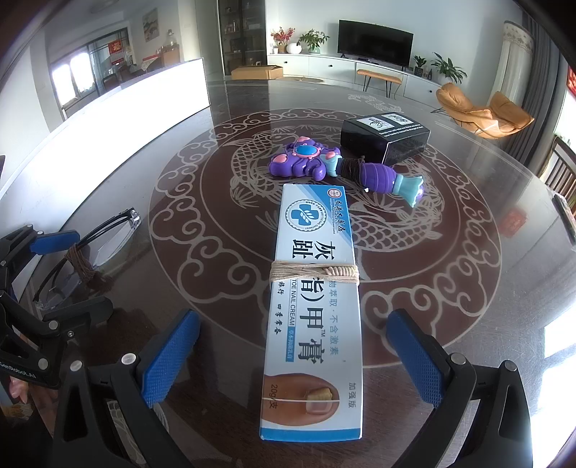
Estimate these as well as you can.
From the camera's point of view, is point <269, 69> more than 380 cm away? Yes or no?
No
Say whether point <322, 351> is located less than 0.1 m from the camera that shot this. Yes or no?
Yes
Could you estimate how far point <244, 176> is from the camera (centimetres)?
18.2
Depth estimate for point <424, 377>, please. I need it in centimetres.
6.3
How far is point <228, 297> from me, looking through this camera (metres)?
0.117
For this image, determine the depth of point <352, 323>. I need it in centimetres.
8.4
